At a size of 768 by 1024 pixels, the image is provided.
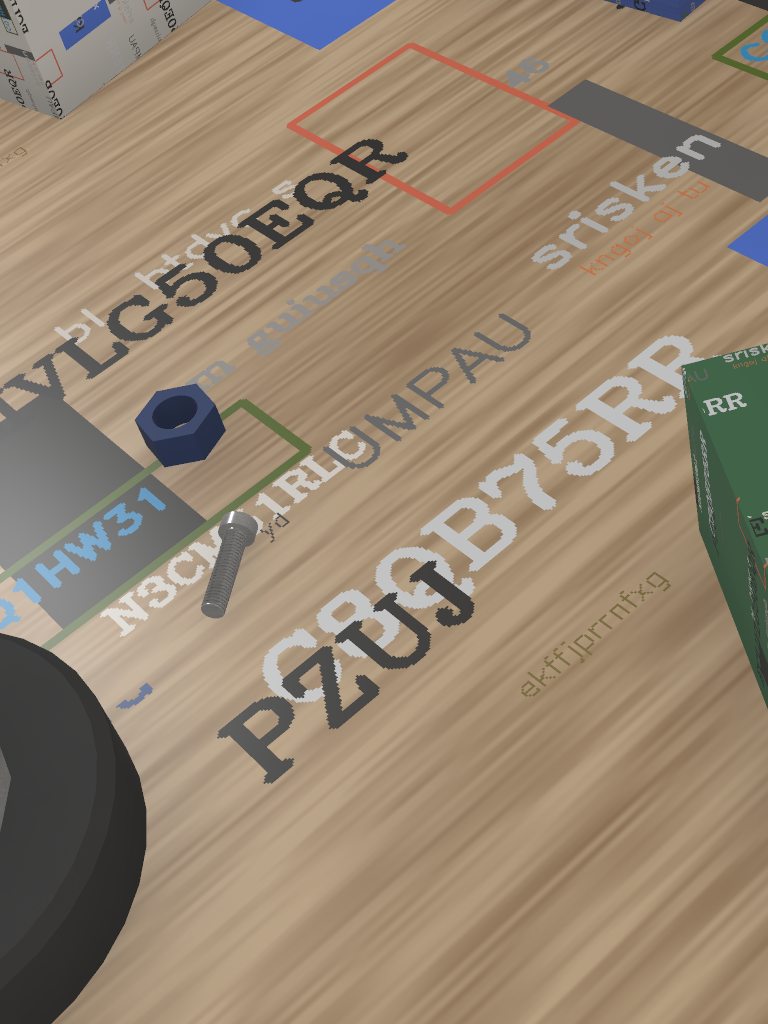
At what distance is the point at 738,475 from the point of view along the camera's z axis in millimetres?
415

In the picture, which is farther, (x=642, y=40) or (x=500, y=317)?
(x=642, y=40)

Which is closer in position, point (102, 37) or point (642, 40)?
point (642, 40)

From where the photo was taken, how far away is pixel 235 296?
62.6 centimetres

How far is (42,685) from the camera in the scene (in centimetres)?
46.7

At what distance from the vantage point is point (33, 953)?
412 mm

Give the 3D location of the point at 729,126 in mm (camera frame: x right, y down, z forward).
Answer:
(135, -151, 631)

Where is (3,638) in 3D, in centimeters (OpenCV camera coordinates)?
(-11.4, 3.8, 48.4)

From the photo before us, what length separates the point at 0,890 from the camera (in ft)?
1.388

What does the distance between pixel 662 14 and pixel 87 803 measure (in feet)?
1.427

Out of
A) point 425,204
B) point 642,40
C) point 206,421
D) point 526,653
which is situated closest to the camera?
point 526,653

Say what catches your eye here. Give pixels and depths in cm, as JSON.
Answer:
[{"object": "nut", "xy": [175, 414], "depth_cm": 57.9}]

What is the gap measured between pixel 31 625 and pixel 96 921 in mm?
131

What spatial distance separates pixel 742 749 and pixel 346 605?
0.133m

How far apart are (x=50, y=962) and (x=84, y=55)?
0.459 m

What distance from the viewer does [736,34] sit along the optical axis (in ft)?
2.203

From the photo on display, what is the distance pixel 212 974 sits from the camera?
1.420 ft

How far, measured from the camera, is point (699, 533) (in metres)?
0.498
